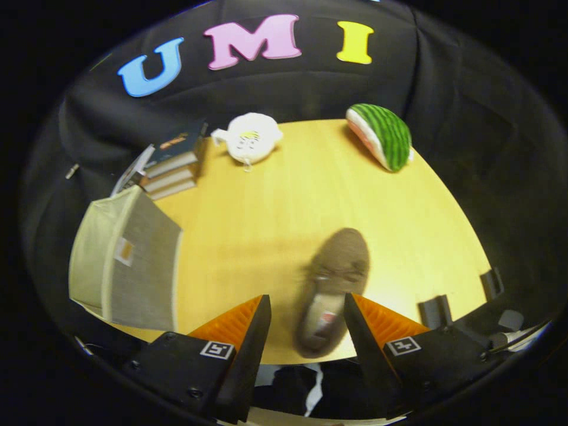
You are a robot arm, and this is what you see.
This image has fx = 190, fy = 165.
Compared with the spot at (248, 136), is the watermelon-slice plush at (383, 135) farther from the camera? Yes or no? No
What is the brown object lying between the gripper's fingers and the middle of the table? A shoe
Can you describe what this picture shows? A gripper with orange-lined fingers reaches over a wooden table holding a shoe, a fabric bin, some books, a white round item and a watermelon-like object, with colorful letters on a dark backdrop behind.
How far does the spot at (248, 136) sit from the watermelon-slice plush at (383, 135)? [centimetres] 34.0 cm
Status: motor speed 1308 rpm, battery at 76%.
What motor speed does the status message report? 1308 rpm
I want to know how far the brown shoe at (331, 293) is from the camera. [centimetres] 21.6 cm
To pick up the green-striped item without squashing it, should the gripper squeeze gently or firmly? Gently
